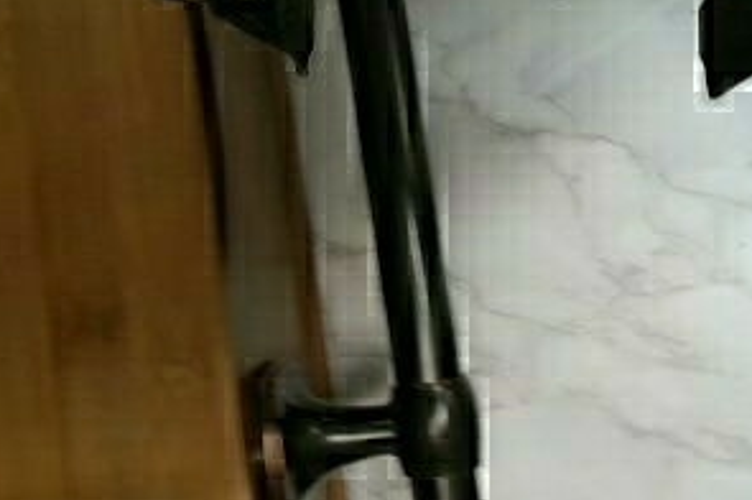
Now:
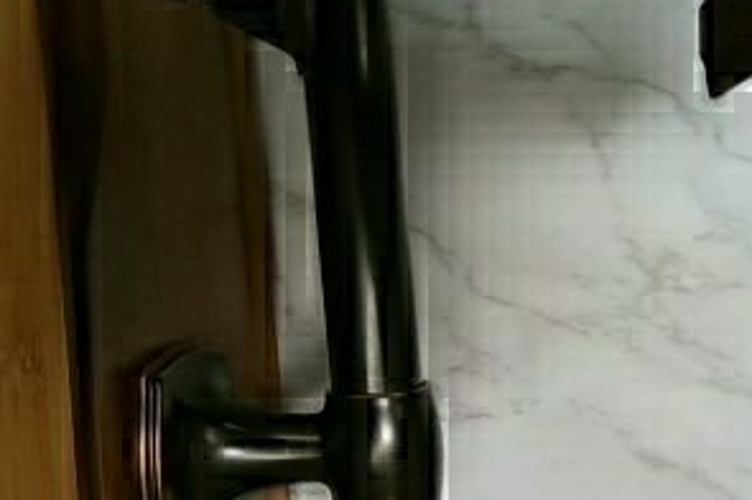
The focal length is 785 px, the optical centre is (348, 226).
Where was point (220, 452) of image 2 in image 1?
[321, 437]
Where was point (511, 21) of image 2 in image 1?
[495, 95]
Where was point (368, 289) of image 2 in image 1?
[423, 299]
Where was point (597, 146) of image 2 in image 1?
[570, 188]
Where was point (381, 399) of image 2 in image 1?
[435, 386]
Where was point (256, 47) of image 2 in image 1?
[293, 125]
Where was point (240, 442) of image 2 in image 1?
[334, 429]
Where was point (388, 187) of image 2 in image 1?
[428, 232]
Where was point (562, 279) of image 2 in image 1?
[551, 293]
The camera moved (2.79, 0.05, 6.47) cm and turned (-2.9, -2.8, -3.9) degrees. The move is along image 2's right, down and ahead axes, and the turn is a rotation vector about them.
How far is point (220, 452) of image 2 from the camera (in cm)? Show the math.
In image 1: (321, 437)
Lens distortion: small
Corrected for the turn = (321, 437) rotated by (2.9, 2.8, 3.9) degrees = (347, 394)
Disparity in x = 347 - 220 = 127 px
Pixels from centre = 347 - 348 = -1 px
Depth = (focal length · move right - pixels from centre · move ahead) / disparity = (785 · 2.79 - (-1) · 6.47) / 127 = (2190.15 - (-6.47)) / 127 = 2196.62 / 127 = 17.3 cm
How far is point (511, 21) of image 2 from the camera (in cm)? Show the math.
In image 1: (495, 95)
Lens distortion: small
Corrected for the turn = (495, 95) rotated by (2.9, 2.8, 3.9) degrees = (547, 64)
Disparity in y = 64 - 21 = 43 px
Pixels from centre = 64 - 226 = -162 px
Depth = (focal length · move down - pixels from centre · move ahead) / disparity = (785 · 0.05 - (-162) · 6.47) / 43 = (39.25 - (-1048.14)) / 43 = 1087.39 / 43 = 25.3 cm
